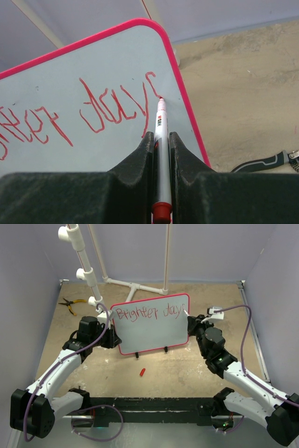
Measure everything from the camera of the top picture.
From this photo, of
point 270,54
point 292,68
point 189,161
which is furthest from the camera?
point 270,54

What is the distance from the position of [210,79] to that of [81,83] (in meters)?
0.327

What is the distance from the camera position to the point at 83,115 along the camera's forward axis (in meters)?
0.228

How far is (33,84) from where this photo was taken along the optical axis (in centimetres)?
21.8

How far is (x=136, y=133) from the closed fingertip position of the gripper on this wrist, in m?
0.085

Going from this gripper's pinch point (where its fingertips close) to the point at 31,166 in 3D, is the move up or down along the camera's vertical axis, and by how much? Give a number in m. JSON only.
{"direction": "down", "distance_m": 0.045}

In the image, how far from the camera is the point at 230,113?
389mm

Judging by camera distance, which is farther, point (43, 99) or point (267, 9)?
point (267, 9)

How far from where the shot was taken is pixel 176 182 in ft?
0.266

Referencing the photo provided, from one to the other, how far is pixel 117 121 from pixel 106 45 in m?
0.081

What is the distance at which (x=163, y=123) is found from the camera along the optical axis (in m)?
0.161

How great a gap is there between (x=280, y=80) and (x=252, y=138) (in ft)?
0.457

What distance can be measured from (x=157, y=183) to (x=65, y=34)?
0.689m

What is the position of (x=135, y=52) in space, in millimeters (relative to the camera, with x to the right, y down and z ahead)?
(-13, -53, 186)

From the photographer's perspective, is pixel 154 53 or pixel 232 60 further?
pixel 232 60

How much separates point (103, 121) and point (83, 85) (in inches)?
1.73

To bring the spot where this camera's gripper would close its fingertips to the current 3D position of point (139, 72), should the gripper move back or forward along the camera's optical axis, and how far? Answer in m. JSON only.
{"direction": "forward", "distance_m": 0.047}

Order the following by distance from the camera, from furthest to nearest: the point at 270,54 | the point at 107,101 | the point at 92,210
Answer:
1. the point at 270,54
2. the point at 107,101
3. the point at 92,210

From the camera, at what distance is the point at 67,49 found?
194 mm

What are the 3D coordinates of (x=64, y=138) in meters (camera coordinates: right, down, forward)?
(-0.101, 0.032, 0.249)

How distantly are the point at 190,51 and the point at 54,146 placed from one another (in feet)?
1.356

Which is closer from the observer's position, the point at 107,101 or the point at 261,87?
the point at 107,101

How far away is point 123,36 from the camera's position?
0.591 feet

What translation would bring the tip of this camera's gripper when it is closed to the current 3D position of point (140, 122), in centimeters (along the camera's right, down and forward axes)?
(-1.9, -1.7, 7.4)

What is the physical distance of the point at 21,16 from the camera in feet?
2.117

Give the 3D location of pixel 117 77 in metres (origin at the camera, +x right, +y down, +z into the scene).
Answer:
(-0.031, -0.034, 0.200)

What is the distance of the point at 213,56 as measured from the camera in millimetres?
493
